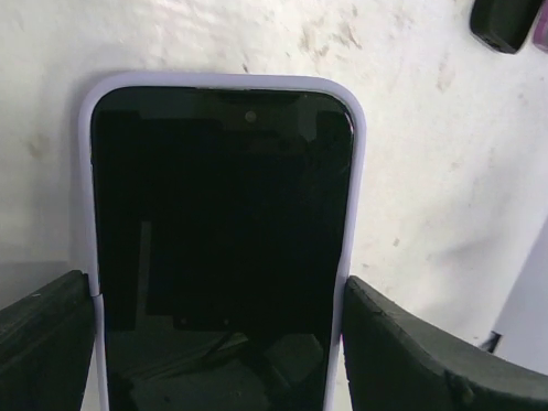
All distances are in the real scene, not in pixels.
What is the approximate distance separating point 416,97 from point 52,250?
0.21m

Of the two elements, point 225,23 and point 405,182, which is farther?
point 405,182

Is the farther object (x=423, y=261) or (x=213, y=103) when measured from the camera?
(x=423, y=261)

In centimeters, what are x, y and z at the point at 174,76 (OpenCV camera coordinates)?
(-2.5, -3.2, 11.8)

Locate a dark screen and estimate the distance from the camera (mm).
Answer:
(222, 268), 131 mm

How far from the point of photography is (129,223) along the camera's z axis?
0.12 metres

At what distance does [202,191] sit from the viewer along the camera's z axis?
0.407 feet

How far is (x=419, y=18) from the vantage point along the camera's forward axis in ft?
0.80

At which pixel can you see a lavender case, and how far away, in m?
[89,179], 0.118 m

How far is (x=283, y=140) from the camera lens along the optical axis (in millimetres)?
124

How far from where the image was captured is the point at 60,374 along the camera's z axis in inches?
4.27

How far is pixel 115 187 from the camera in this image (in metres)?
0.12

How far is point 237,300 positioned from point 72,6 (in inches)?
3.49

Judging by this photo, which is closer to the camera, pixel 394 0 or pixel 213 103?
pixel 213 103

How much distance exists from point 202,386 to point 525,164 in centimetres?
46.7

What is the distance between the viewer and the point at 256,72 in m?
0.17

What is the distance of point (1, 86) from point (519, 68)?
37.6 cm

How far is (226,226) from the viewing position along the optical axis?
12.8 cm

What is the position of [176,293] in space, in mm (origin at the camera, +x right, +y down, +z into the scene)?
(-27, 25, 131)
